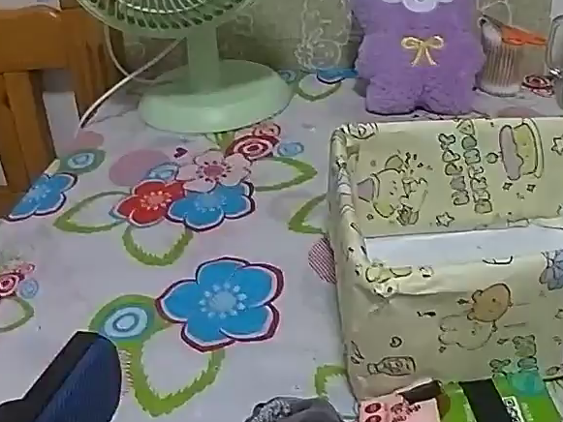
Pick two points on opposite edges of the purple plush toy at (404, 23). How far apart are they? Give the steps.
Real span ≈ 12.8 cm
Edge pixels: (362, 26), (476, 18)
Span in pixels = sqrt((476 - 362)^2 + (26 - 18)^2) = 114 px
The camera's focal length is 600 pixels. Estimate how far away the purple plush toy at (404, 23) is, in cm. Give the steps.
Depth = focal length * real span / span in pixels = 600 * 12.8 / 114 = 67.4 cm
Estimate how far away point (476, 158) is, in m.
0.41
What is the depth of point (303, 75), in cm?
74.0
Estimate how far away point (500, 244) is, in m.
0.42
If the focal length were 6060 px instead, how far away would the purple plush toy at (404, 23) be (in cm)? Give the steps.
Depth = focal length * real span / span in pixels = 6060 * 12.8 / 114 = 680.4 cm
